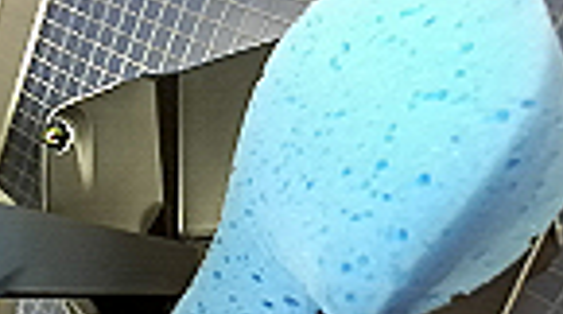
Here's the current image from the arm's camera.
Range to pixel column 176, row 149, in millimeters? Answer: Around 488 millimeters
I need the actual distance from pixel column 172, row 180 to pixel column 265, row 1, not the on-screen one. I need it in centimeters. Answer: Around 45.8 centimeters
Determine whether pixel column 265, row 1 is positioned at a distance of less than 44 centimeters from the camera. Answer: No
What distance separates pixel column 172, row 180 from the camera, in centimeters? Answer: Around 47.0 centimeters
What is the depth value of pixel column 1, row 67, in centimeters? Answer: Around 88.5 centimeters
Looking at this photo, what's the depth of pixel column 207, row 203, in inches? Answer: Around 17.9 inches
